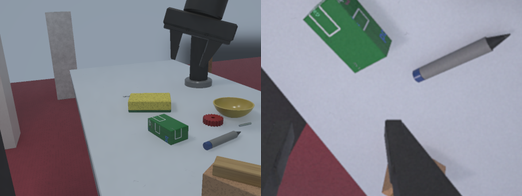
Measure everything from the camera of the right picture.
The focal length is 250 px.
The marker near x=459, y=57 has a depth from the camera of 9.5 inches.
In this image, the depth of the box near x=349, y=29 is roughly 8.7 inches.
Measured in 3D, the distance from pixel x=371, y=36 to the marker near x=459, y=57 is 3.3 inches.
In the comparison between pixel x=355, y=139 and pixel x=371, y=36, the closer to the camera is pixel x=371, y=36.
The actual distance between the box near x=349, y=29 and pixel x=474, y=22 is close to 4.4 inches.
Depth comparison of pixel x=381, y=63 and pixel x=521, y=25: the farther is pixel x=381, y=63.
